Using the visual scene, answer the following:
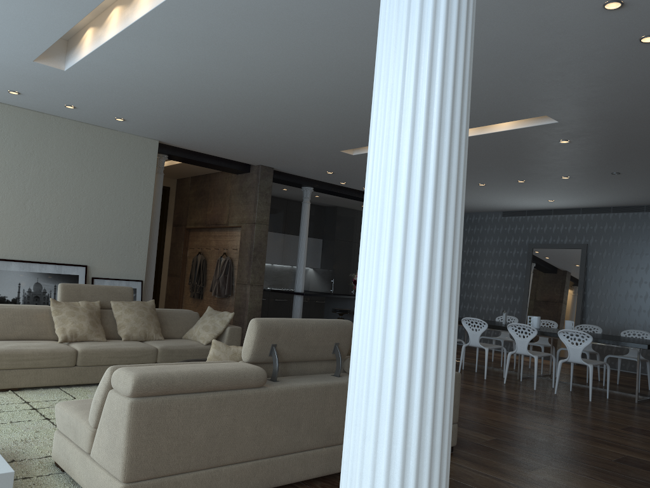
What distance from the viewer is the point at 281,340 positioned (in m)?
3.30

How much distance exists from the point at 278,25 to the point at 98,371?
3558 millimetres

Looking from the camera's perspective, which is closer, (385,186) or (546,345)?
(385,186)

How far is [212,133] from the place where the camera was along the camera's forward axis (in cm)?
740

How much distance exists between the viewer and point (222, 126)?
700 centimetres

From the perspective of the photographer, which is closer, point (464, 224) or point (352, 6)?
point (352, 6)

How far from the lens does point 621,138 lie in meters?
6.18

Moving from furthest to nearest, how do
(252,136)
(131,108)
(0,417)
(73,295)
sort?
(252,136) → (131,108) → (73,295) → (0,417)

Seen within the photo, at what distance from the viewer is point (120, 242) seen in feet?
25.3

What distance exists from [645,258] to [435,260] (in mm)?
10690

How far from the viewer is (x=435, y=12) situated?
91 cm

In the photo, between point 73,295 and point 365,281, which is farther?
point 73,295

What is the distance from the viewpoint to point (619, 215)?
10425 mm

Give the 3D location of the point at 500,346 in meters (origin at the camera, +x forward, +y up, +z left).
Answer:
(8.10, -1.48, -2.53)

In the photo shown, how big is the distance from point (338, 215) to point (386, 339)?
41.6 ft

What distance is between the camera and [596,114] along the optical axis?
5453 mm

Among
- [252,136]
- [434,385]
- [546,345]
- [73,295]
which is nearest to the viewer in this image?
[434,385]

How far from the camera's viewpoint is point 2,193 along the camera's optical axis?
675 centimetres

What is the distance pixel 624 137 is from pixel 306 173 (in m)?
5.02

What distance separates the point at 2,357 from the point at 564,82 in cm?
529

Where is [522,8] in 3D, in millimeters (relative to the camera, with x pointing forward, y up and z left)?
(3557, 1486, -1245)

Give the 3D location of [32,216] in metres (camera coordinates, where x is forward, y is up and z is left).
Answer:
(6.98, 0.33, 3.62)

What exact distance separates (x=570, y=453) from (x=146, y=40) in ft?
15.4
